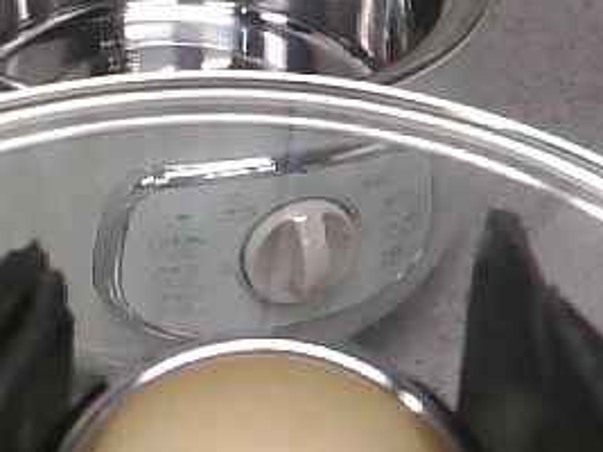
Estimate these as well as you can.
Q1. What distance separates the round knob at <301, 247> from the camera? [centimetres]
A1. Somewhere near 35 cm.

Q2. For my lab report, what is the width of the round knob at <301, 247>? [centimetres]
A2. Around 4 cm, I'd say.

